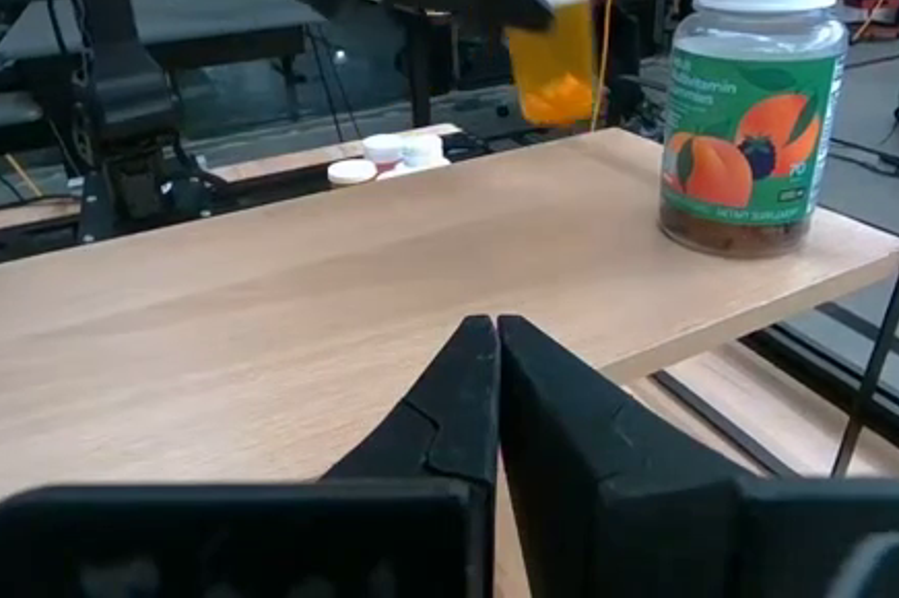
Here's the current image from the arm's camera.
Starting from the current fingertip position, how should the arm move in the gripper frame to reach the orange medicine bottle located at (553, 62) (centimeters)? 4.5 cm right, 1.5 cm up and 24.6 cm forward
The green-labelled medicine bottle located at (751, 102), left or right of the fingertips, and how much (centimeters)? 10.7 cm right
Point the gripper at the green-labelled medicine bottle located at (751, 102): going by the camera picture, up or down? up
